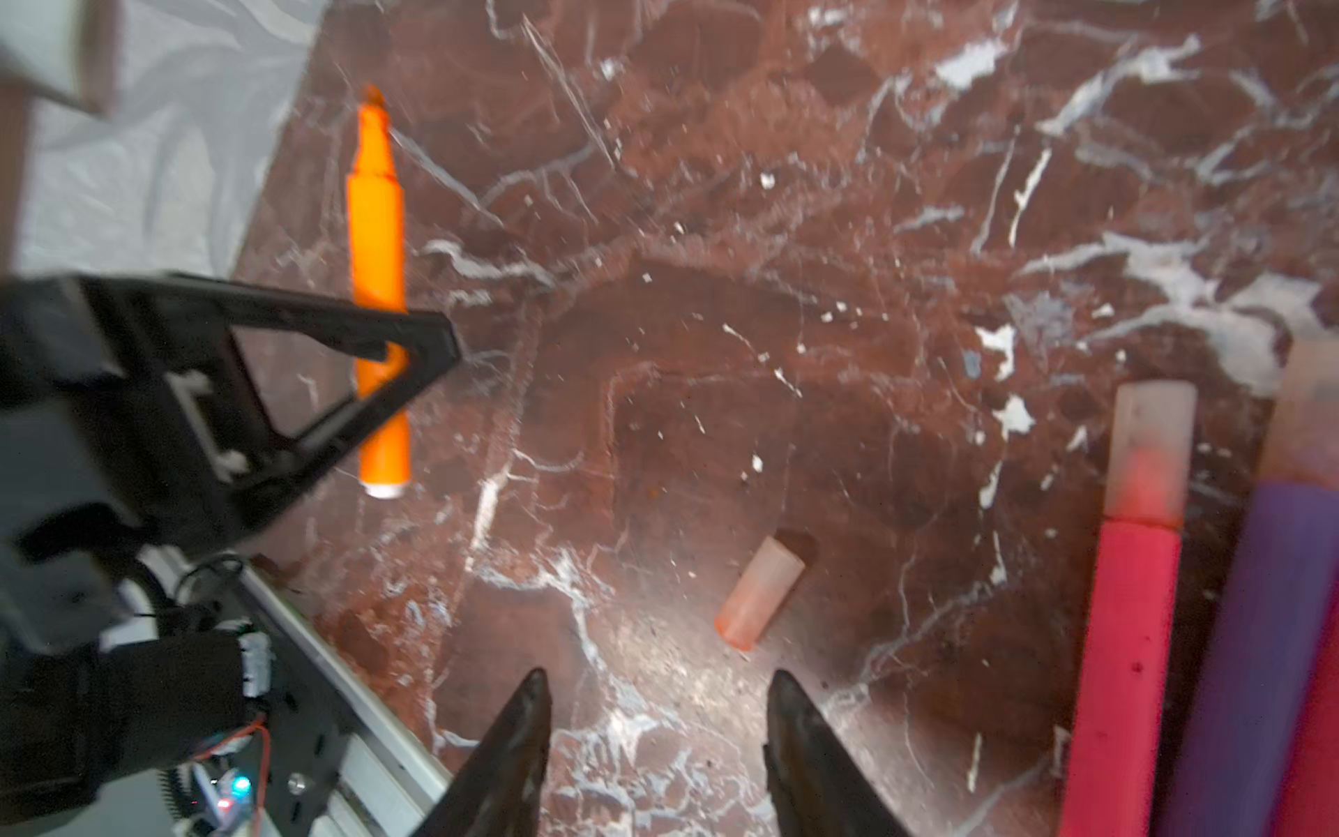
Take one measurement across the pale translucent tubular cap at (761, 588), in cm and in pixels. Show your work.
Actual size ≈ 3.6 cm
Edges: (727, 642), (787, 549)
Size in pixels = √((787 - 727)² + (642 - 549)²) = 111 px
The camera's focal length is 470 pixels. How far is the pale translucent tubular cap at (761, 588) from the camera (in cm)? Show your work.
Distance from the camera = focal length · actual size / size in pixels = 470 · 3.6 / 111 = 15.2 cm
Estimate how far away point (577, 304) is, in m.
0.24
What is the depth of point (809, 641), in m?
0.16
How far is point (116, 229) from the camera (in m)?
0.41
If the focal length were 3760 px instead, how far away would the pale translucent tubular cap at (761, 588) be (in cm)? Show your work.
Distance from the camera = focal length · actual size / size in pixels = 3760 · 3.6 / 111 = 121.9 cm
